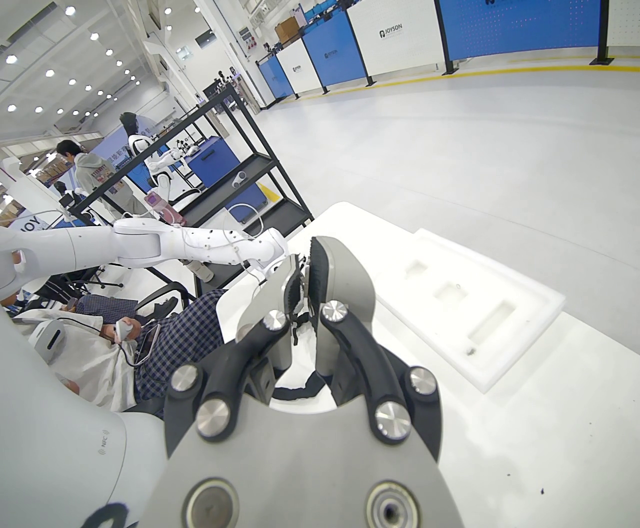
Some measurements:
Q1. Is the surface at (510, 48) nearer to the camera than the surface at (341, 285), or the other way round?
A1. The surface at (341, 285)

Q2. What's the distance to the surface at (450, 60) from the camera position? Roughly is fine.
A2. Approximately 2.6 meters

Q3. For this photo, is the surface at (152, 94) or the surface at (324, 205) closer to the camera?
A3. The surface at (324, 205)

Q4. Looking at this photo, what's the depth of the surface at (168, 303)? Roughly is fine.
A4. Approximately 1.7 meters

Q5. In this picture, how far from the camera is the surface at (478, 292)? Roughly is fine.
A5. Approximately 0.4 meters

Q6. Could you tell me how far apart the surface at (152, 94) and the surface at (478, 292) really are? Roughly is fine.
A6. Approximately 7.7 meters

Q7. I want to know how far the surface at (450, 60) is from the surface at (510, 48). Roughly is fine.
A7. Approximately 0.7 meters

